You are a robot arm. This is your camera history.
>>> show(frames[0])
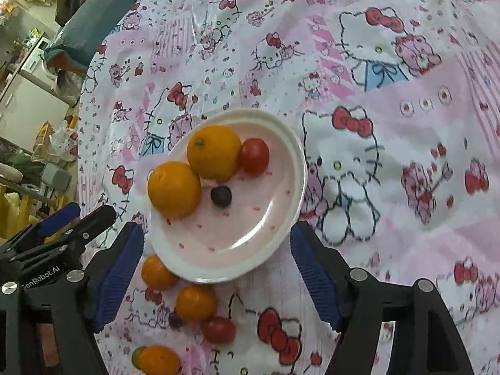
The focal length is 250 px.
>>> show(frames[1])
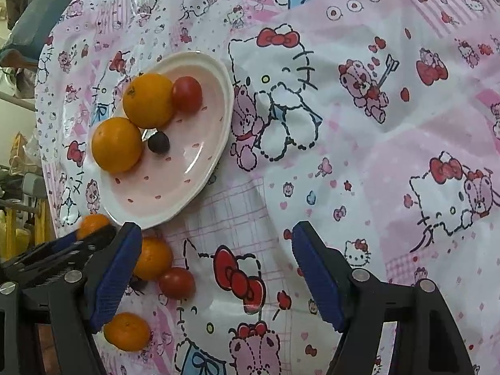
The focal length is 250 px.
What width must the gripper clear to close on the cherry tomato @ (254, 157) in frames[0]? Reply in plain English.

Close to 0.032 meters.

